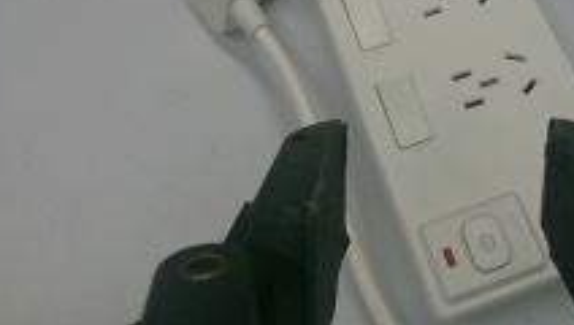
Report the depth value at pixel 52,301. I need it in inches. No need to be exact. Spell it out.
Ten inches
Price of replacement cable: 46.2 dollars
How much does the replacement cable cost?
46.2 dollars
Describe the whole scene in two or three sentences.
A white power strip with sockets, a power button and a small red light or marker lies on a plain, pale surface. A white cable runs alongside it. Two dark gripper fingers reach into view from the left and right.
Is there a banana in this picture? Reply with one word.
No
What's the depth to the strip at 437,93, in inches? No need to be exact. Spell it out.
Nine inches
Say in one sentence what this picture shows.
A dark gripper is held over a white power strip and a white cable on a pale surface.
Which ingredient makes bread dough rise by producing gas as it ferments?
Yeast
